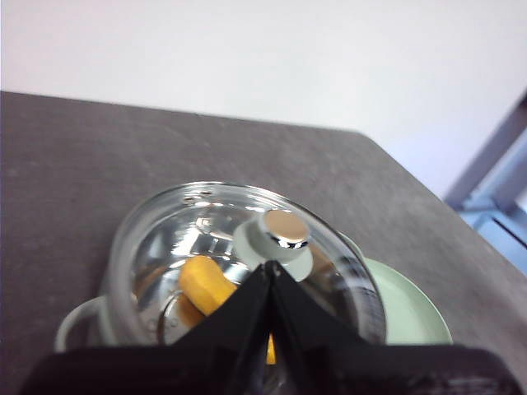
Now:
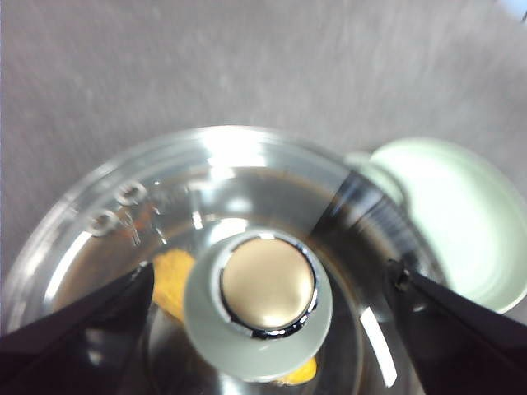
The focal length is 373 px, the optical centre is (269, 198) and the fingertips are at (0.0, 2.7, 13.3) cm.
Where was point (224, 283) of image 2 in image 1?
[265, 218]
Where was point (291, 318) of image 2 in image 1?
[293, 241]
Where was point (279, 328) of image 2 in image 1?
[286, 242]
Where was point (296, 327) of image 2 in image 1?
[295, 246]
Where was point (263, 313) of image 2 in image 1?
[281, 235]
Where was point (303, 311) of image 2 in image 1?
[299, 241]
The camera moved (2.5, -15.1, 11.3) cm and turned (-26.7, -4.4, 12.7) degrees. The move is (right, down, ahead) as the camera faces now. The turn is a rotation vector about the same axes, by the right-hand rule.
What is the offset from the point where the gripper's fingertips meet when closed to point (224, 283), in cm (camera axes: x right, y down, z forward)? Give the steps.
Match in image 1: (265, 218)
Lens distortion: small
Corrected for the turn = (265, 218) rotated by (26.7, 4.4, -12.7) degrees = (279, 33)
Parallax in y = 33 − 283 = -250 px
Pixels from centre = 33 − 198 = -165 px
Depth = (focal length × move down − pixels from centre × move ahead) / parallax = (373 × (-15.1) − (-165) × 11.3) / (-250) = (-5632.3 − (-1864.5)) / (-250) = -3767.8 / (-250) = 15.1 cm
Right of the camera = (x − centre x) × depth / focal length = (224 − 269) × 15.1 / 373 = -1.8 cm
Down from the camera = (y − centre y) × depth / focal length = (283 − 198) × 15.1 / 373 = 3.4 cm
From the fingertips = (right, down, depth) − fingertips = (-1.8, 3.4, 15.1) − (0.0, 2.7, 13.3) = (-1.8, 0.7, 1.8) cm
Would the fingertips close on that exact spot? maybe
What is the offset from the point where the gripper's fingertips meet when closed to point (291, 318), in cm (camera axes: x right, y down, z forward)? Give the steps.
Match in image 1: (293, 241)
Lens distortion: small
Corrected for the turn = (293, 241) rotated by (26.7, 4.4, -12.7) degrees = (314, 52)
Parallax in y = 52 − 318 = -266 px
Pixels from centre = 52 − 198 = -146 px
Depth = (focal length × move down − pixels from centre × move ahead) / parallax = (373 × (-15.1) − (-146) × 11.3) / (-266) = (-5632.3 − (-1649.8)) / (-266) = -3982.5 / (-266) = 15.0 cm
Right of the camera = (x − centre x) × depth / focal length = (291 − 269) × 15.0 / 373 = 0.9 cm
Down from the camera = (y − centre y) × depth / focal length = (318 − 198) × 15.0 / 373 = 4.8 cm
From the fingertips = (right, down, depth) − fingertips = (0.9, 4.8, 15.0) − (0.0, 2.7, 13.3) = (0.9, 2.1, 1.7) cm
Would the fingertips close on that exact spot? no
